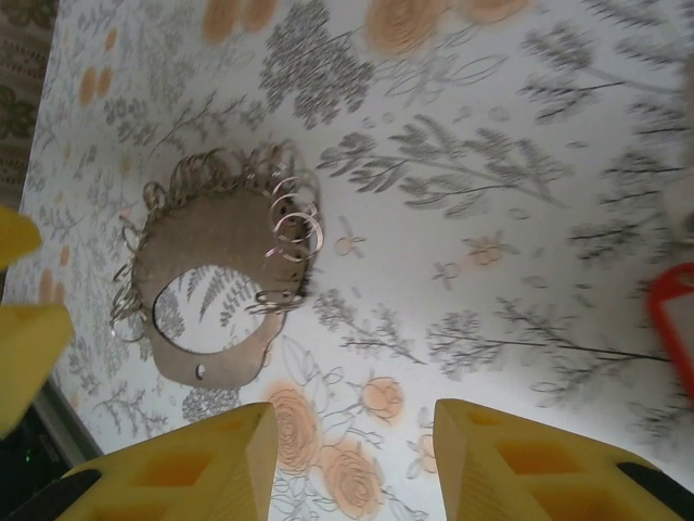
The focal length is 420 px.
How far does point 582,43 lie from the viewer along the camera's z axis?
0.134m

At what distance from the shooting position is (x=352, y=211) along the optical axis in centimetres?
18.6

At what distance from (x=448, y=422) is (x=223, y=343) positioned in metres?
0.178

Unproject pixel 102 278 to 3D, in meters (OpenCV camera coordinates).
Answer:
(-0.201, 0.015, 0.341)

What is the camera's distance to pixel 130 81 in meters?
0.343

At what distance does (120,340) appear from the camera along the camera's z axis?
1.020 feet

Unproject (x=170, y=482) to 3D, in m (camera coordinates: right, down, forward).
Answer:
(-0.031, 0.038, 0.072)

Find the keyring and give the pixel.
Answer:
(206,228)

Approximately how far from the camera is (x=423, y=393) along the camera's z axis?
157 millimetres

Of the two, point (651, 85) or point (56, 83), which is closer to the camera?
point (651, 85)

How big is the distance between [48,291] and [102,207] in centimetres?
13.6

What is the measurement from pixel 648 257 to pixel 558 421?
0.055 meters

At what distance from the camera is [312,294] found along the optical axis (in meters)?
0.196

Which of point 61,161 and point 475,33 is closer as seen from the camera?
point 475,33

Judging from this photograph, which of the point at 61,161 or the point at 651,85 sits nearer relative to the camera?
the point at 651,85

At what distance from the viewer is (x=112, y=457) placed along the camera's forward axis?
0.068m

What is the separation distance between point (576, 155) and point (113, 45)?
0.403 metres

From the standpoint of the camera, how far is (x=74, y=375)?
36.0cm
